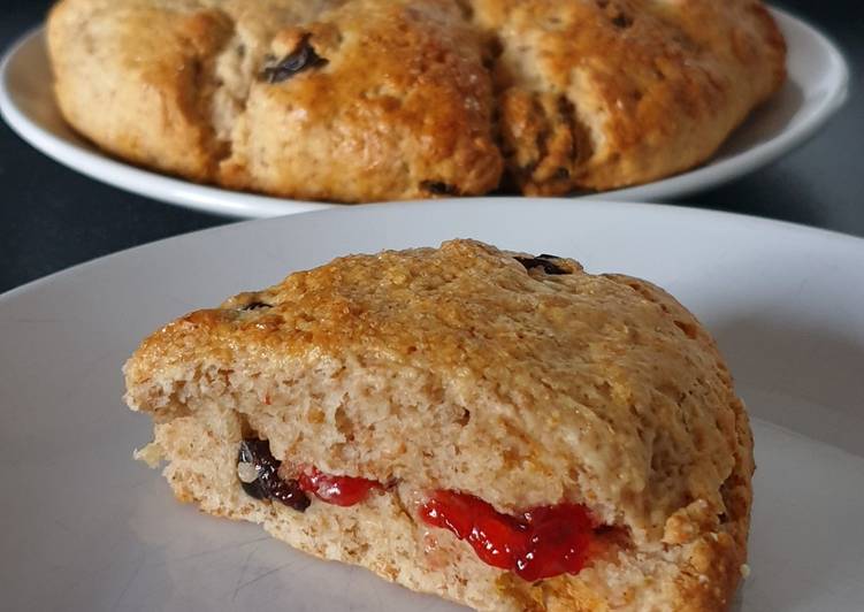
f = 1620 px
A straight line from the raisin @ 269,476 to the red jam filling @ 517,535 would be 4.0 centimetres long.
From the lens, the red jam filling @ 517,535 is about 21.8 centimetres away.
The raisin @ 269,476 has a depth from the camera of 23.6 centimetres.
